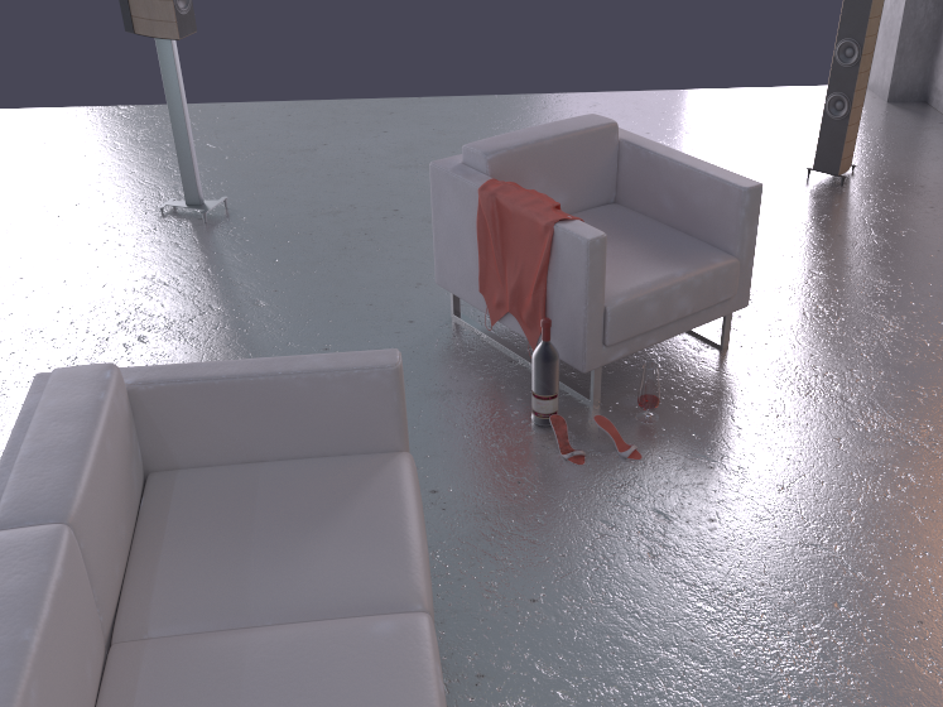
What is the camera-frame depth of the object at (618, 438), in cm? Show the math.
Opposite edges: (595, 414), (639, 460)
Actual size across the line of sight ≈ 23.6 cm
Size in pixels = √((639 − 595)² + (460 − 414)²) = 64 px
Focal length ≈ 1120 px
Distance from the camera = focal length × actual size / size in pixels = 1120 × 23.6 / 64 = 413.0 cm
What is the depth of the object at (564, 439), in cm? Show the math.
Opposite edges: (550, 414), (579, 464)
Actual size across the line of sight ≈ 21.4 cm
Size in pixels = √((579 − 550)² + (464 − 414)²) = 58 px
Distance from the camera = focal length × actual size / size in pixels = 1120 × 21.4 / 58 = 413.2 cm
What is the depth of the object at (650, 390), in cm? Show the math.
Opposite edges: (647, 360), (649, 421)
Actual size across the line of sight ≈ 23.3 cm
Size in pixels = √((649 − 647)² + (421 − 360)²) = 61 px
Distance from the camera = focal length × actual size / size in pixels = 1120 × 23.3 / 61 = 427.8 cm
